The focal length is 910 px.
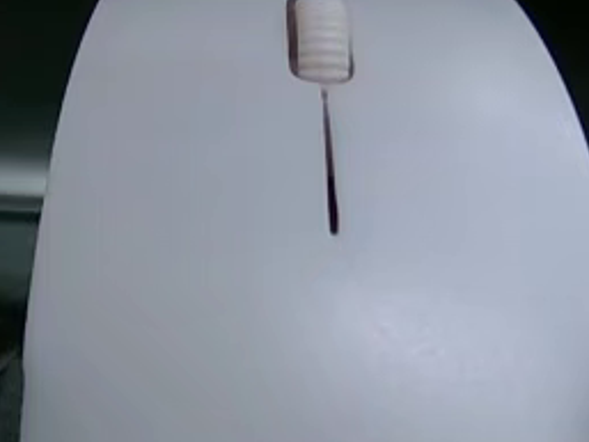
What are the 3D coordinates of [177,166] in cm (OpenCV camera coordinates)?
(-1.2, -0.5, 8.9)

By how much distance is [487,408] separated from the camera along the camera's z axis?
77mm

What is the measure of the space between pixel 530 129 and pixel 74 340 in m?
0.052

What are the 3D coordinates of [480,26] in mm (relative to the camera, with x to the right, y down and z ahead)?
(21, -23, 107)

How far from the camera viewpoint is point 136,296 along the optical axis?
0.263 feet

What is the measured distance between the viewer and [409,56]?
0.101 m

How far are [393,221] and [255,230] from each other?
13mm

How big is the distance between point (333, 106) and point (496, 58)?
21mm

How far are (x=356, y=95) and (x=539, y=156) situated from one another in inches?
0.78

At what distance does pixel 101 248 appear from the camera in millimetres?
83

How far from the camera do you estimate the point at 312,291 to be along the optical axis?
0.081 m

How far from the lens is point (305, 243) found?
0.084 m

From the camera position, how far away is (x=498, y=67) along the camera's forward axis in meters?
0.102

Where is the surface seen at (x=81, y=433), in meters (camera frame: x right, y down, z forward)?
(-0.018, 0.018, 0.074)

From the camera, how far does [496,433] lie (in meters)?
0.076

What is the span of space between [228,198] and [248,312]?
13mm

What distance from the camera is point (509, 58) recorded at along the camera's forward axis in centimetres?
10.4

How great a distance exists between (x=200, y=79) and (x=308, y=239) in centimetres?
2.4
